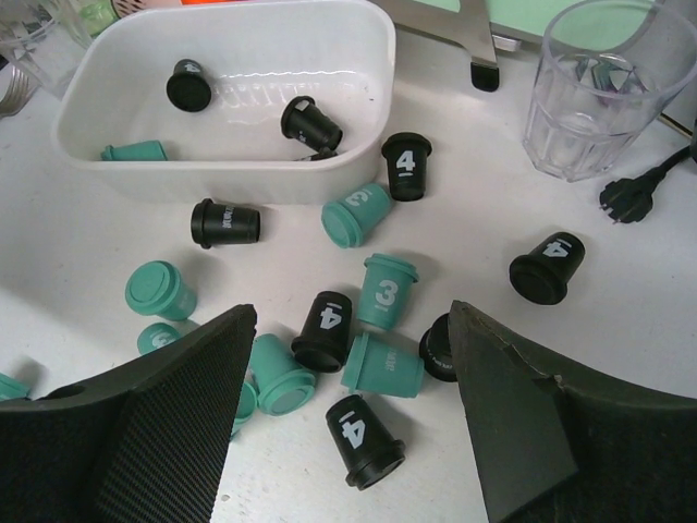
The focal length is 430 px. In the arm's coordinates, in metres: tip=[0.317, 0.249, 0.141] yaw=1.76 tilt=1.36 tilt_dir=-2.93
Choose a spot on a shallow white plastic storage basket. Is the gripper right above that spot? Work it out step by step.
Shallow white plastic storage basket: pixel (267, 53)
Where the gripper would land: (367, 381)
Error right in the picture ≈ -0.080 m
Error up in the picture ≈ 0.282 m
Picture right, in the arm's axes = (cos(yaw), sin(yaw)) = (cos(1.76), sin(1.76)) = (-0.188, 0.982)
Picture up, in the arm's axes = (-sin(yaw), cos(yaw)) = (-0.982, -0.188)
Move = error right × picture right + error up × picture up = -0.080 × (-0.188, 0.982) + 0.282 × (-0.982, -0.188) = (-0.262, -0.132) m
Goal = tip + move = (0.317, 0.249) + (-0.262, -0.132) = (0.055, 0.117) m
Length of the move = √((-0.262)² + (-0.132)²) = 0.293 m
Lined up (within 0.02 m)? 0.293 ≥ 0.02, so no
